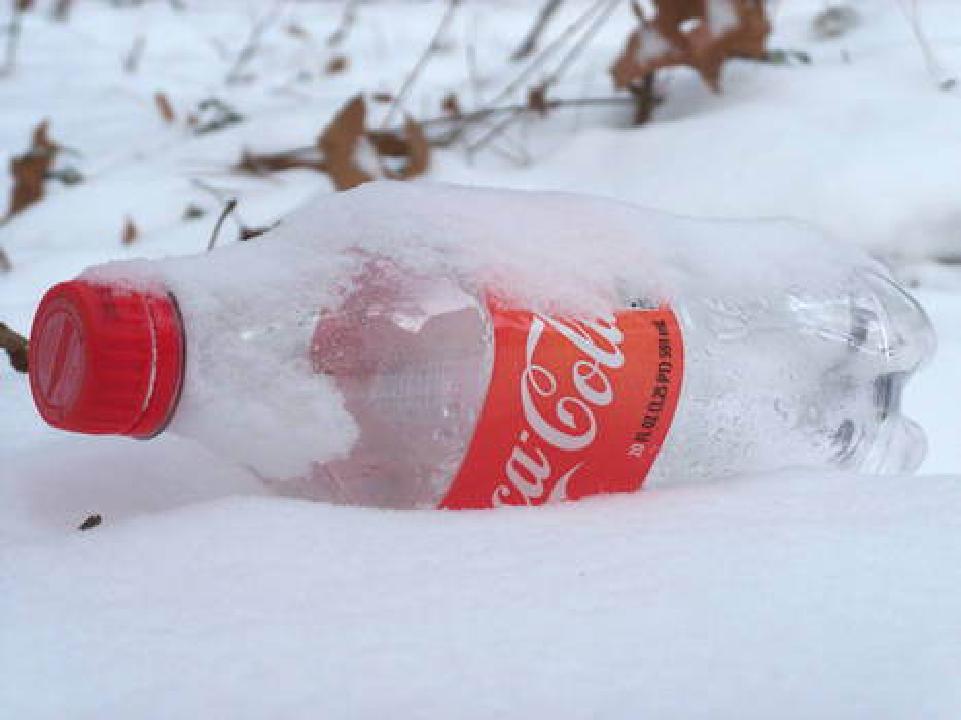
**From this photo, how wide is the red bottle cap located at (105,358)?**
3.4 centimetres

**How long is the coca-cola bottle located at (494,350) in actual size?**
20.1 centimetres

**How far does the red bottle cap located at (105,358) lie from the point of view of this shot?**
25.9 centimetres

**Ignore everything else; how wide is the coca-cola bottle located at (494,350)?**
6.9 centimetres

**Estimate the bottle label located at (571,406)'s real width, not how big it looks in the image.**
5.3 centimetres

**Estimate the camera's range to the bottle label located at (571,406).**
28.7 centimetres

